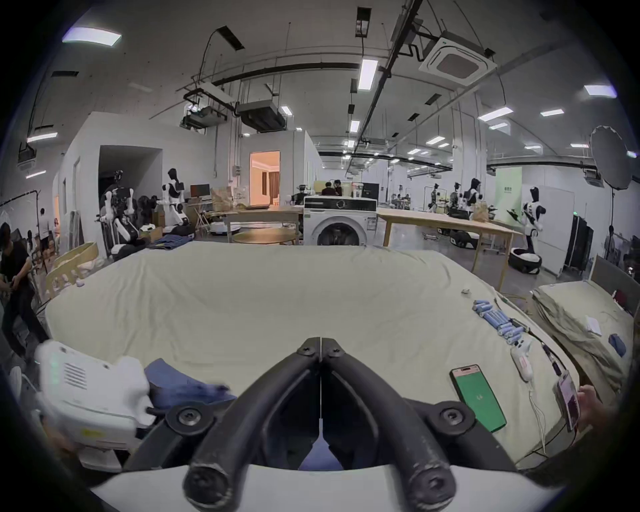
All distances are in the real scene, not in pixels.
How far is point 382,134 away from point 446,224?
313.11 inches

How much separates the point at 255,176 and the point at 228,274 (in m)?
6.553

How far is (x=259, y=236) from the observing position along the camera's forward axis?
191.7 centimetres

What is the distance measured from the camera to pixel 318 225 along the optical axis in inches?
58.48

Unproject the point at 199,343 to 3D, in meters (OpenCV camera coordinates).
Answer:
(-0.263, 0.190, 0.333)

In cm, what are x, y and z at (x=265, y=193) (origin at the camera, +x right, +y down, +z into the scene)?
(-197.4, -228.6, 649.3)

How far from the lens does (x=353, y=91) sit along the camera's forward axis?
5.305 m

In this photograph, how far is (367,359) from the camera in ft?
1.082

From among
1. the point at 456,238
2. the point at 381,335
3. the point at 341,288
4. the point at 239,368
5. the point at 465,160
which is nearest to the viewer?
the point at 239,368

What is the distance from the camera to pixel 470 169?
4333 mm

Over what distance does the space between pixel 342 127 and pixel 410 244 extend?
21.849 ft

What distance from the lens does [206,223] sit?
13.360 ft

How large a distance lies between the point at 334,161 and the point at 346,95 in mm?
2923

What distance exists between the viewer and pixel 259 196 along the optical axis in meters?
6.487

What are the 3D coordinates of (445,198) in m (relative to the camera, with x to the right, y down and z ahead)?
(4.172, -1.926, 5.256)

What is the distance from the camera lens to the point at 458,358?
0.299 metres

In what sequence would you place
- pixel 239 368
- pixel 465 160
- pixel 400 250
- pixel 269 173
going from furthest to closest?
pixel 269 173
pixel 465 160
pixel 400 250
pixel 239 368

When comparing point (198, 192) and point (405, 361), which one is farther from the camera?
point (198, 192)

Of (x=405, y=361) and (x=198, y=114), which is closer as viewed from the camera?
(x=405, y=361)

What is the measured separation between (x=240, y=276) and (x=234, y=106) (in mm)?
6237

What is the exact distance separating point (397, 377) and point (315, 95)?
332.81 inches

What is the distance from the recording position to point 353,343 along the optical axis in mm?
374

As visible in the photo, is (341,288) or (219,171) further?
(219,171)
